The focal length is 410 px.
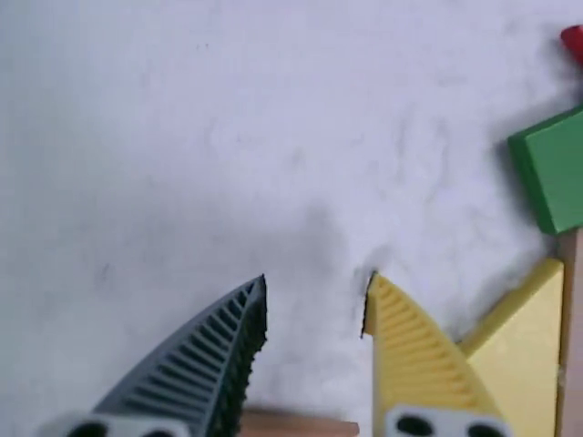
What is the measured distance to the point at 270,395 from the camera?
14.8 centimetres

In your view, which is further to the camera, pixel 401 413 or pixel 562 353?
pixel 562 353

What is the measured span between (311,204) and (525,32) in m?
0.09

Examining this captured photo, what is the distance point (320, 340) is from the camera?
0.15 m

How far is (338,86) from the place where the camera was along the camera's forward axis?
138 mm

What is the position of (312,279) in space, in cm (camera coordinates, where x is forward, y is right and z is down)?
(14.4, 0.8, 2.1)

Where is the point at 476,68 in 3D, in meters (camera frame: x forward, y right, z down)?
(0.138, 0.062, -0.050)

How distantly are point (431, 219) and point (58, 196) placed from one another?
128mm

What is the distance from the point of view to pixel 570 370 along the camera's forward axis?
14.0 centimetres

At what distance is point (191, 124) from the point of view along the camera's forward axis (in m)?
0.14

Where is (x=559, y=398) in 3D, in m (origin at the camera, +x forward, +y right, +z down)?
(0.142, 0.093, 0.062)

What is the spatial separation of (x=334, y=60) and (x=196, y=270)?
0.280ft

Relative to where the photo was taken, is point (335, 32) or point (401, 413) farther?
point (335, 32)

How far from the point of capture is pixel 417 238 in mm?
143

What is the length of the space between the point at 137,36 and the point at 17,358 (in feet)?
0.39

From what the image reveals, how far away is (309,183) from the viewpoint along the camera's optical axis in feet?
0.46

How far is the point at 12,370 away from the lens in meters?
0.15

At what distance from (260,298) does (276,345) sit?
38mm

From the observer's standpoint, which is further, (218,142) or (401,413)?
(218,142)

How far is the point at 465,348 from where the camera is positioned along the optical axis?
0.14 metres

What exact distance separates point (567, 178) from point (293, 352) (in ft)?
0.35
